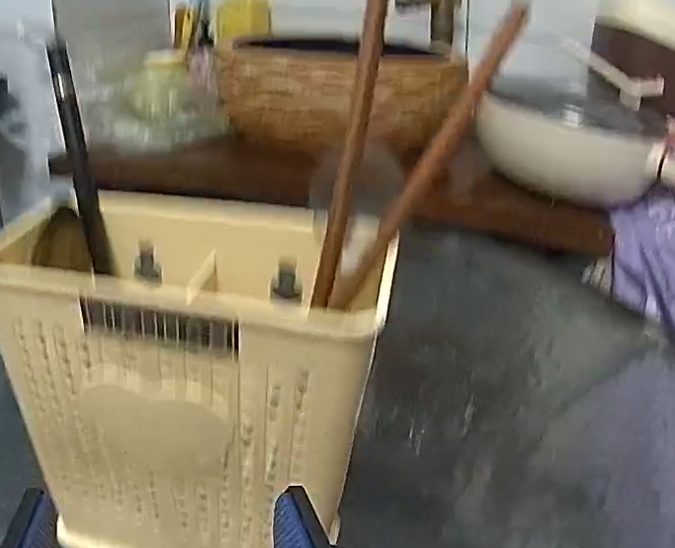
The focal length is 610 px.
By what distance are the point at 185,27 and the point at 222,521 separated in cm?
107.3

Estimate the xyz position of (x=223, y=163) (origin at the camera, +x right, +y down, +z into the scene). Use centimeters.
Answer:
(-14.7, -14.9, 79.7)

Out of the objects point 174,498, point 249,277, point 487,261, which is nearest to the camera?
point 174,498

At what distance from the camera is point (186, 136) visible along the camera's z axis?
85.5 centimetres

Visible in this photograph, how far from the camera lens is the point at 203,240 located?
240mm

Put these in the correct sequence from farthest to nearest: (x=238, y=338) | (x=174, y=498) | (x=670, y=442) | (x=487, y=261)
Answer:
(x=487, y=261)
(x=670, y=442)
(x=174, y=498)
(x=238, y=338)

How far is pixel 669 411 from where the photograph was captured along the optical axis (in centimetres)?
40.8

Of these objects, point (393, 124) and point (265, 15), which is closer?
point (393, 124)

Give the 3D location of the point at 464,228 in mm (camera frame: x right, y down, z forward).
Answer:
(161, -58, 750)

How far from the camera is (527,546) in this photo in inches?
11.48

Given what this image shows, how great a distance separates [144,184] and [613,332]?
628mm

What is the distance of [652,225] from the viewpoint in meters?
0.720

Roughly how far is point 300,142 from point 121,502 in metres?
0.639

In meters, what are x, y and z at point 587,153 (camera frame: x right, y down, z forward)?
(0.314, -0.149, 0.695)

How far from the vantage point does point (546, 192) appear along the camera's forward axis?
2.513 ft

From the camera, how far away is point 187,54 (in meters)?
1.069

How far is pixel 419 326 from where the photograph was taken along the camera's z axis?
0.477 m

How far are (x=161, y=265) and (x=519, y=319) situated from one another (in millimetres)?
344

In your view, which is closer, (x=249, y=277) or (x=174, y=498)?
(x=174, y=498)

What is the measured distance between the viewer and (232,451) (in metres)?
0.200

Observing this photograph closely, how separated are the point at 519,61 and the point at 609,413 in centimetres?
85.7

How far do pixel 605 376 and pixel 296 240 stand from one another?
1.047 ft

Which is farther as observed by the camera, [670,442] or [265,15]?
[265,15]
